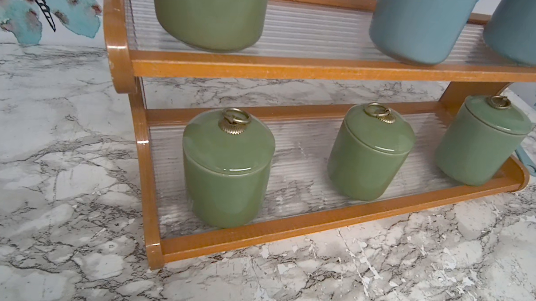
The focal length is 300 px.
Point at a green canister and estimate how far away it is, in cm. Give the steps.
Pixel: (229, 142)
Endpoints: (226, 108), (234, 226)
Span in the image = sqrt((234 - 226)**2 + (226 - 108)**2) = 118 px
Physical span ~ 9.6 cm
Distance from the camera = focal length * physical span / span in the image = 300 * 9.6 / 118 = 24.4 cm
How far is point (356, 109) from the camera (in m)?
0.30
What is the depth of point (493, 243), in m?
0.37
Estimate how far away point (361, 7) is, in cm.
32.4
